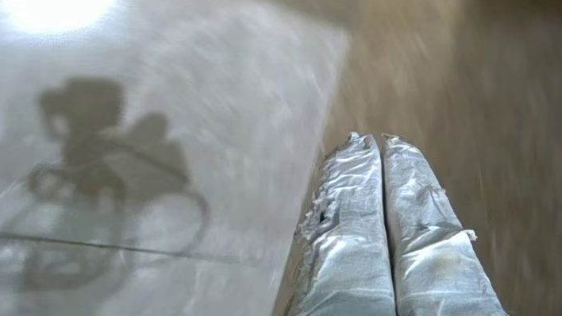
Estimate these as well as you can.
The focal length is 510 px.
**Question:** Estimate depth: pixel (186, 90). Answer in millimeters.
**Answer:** 615 millimeters

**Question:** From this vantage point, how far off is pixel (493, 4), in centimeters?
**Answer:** 41.7 centimeters

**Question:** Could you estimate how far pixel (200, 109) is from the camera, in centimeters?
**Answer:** 62.5 centimeters

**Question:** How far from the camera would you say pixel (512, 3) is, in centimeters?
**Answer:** 40.0 centimeters

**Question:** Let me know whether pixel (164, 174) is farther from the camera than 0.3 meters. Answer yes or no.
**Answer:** Yes

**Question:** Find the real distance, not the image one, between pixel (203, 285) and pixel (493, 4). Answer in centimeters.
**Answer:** 48.3 centimeters

